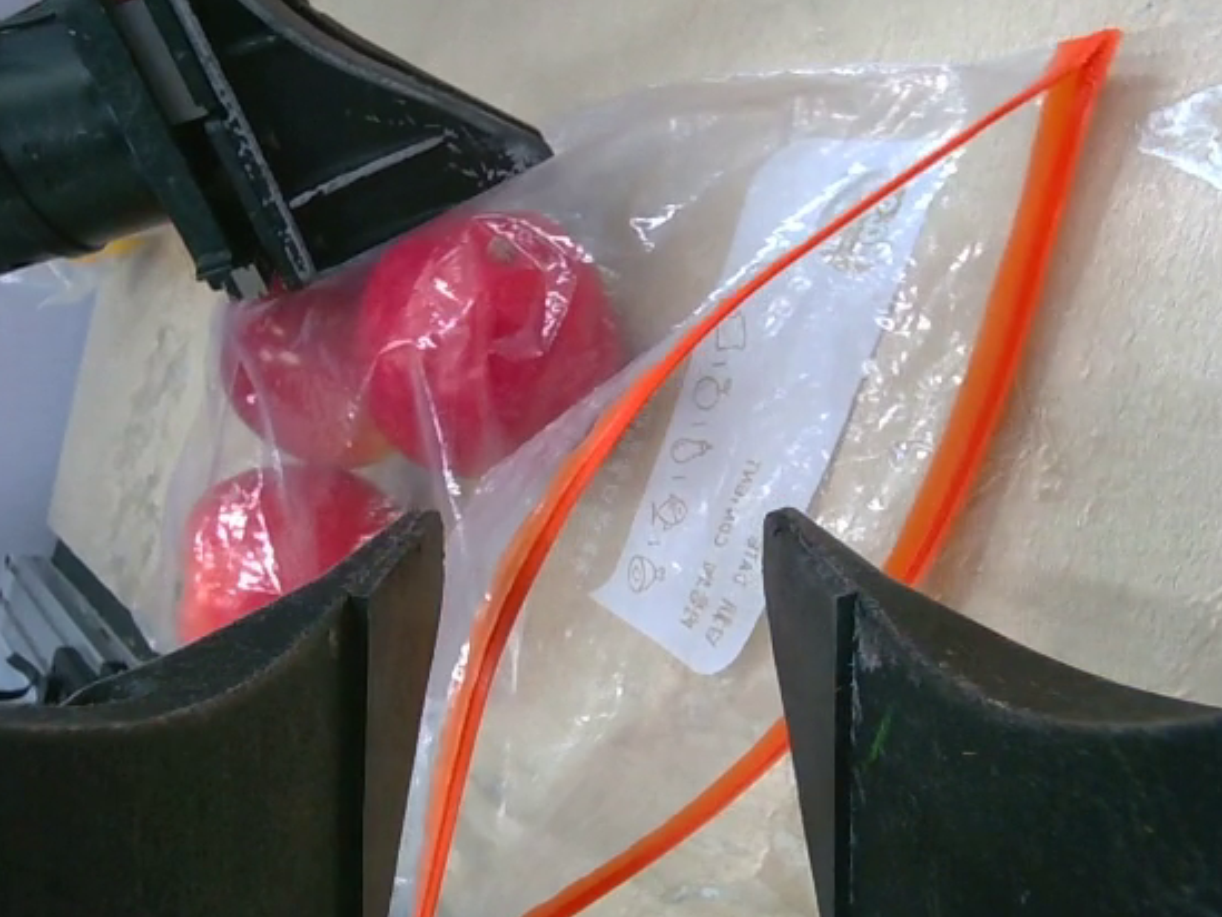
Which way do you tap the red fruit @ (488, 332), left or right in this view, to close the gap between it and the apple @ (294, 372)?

Left

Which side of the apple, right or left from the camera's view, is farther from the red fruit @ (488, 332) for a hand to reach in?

Left

